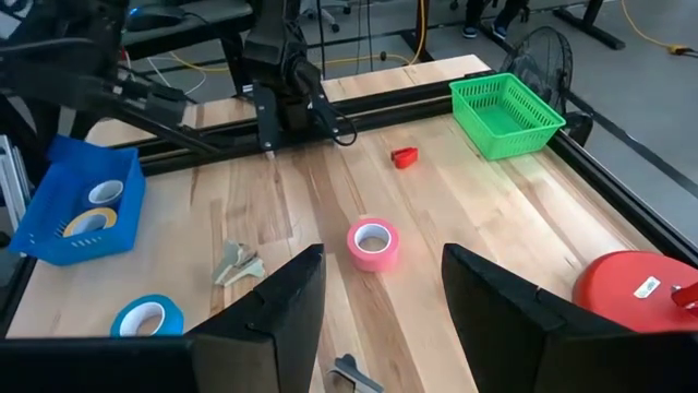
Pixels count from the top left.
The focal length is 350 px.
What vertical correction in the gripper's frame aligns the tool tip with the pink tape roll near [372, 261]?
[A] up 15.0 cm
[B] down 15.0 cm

B

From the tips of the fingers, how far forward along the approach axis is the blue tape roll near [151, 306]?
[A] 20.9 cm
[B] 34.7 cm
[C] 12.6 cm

A

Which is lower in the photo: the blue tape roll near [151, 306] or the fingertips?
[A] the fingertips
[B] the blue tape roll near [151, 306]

B

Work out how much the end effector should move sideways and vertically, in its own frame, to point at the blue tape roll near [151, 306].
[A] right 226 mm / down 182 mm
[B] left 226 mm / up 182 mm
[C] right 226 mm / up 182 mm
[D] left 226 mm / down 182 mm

D

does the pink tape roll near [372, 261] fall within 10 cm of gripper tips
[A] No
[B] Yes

A

